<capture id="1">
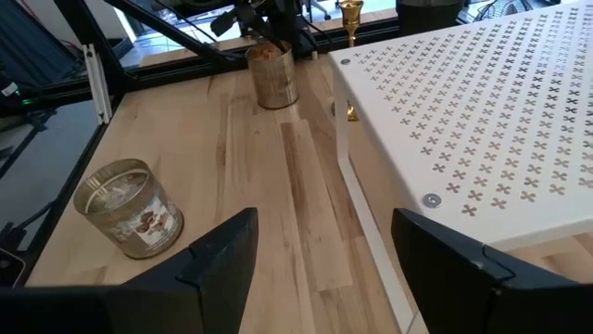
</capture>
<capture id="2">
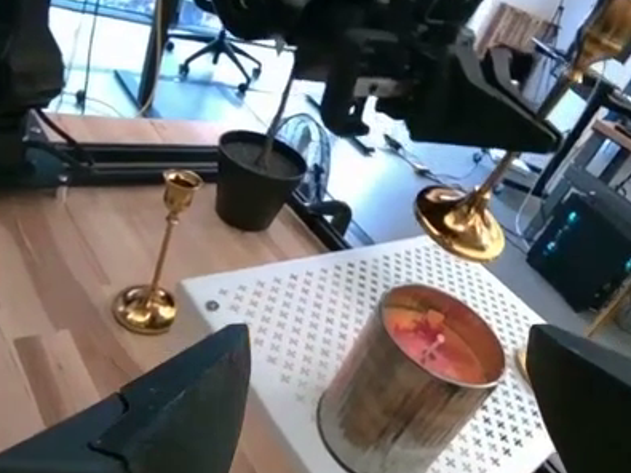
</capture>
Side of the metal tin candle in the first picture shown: left.
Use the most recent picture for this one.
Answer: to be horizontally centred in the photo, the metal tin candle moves left.
